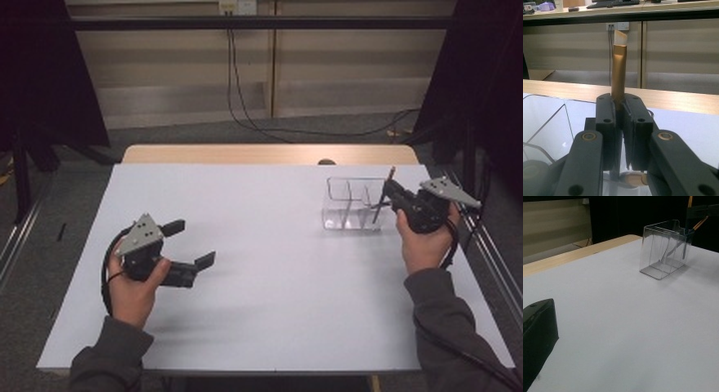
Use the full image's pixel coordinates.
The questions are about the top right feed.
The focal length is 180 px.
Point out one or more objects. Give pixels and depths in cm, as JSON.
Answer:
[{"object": "golden-brown shaft", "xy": [617, 68], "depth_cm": 9.8}]

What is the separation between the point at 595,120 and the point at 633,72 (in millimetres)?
1451

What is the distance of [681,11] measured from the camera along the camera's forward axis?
2.841ft

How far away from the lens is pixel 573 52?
1533mm

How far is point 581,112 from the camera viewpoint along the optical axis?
17.1cm

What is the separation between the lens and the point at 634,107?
0.293 ft

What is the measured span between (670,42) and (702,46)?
8.50 inches

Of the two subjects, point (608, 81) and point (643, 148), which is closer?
point (643, 148)

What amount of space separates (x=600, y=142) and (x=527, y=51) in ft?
6.144

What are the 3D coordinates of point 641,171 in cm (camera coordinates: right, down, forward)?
(0.9, 3.4, 8.5)

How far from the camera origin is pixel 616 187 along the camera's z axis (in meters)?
0.090

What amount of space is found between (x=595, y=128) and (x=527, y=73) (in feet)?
4.687

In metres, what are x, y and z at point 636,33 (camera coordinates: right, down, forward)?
(0.115, -0.484, 1.338)

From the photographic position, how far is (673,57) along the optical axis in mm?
1387

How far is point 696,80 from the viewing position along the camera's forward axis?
5.829 ft

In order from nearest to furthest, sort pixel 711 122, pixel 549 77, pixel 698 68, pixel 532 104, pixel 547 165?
pixel 547 165, pixel 532 104, pixel 711 122, pixel 698 68, pixel 549 77

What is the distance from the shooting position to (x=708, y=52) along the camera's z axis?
131.9 cm

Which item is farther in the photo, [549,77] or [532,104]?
[549,77]
